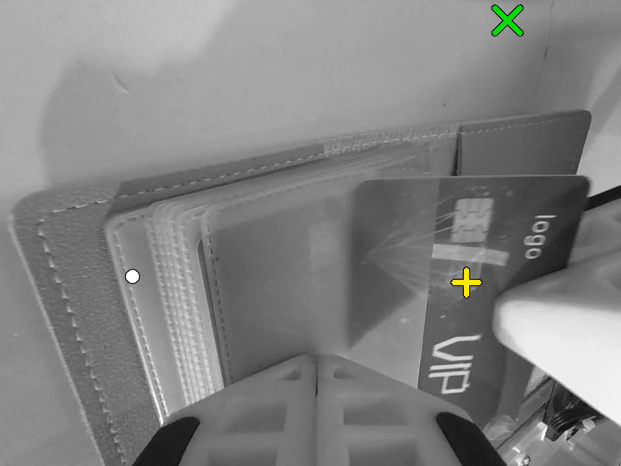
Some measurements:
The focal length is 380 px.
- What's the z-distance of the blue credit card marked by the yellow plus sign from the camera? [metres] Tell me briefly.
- Depth: 0.095 m.
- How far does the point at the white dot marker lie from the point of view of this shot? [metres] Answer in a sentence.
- The depth is 0.066 m.
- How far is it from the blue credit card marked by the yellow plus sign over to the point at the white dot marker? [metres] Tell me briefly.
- 0.076 m
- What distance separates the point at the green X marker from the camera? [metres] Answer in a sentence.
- It's about 0.109 m away.
